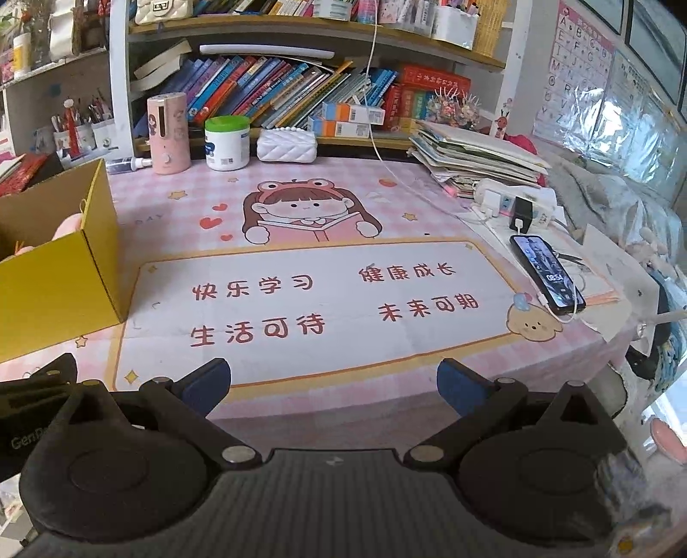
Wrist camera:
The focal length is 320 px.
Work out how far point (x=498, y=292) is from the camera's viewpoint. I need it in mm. 401 millimetres
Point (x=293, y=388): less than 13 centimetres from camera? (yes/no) no
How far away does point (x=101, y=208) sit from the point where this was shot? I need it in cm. 30.0 centimetres
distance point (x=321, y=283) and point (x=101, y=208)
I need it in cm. 28.4 centimetres
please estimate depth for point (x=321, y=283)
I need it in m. 0.375 metres
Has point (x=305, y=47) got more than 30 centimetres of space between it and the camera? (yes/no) yes
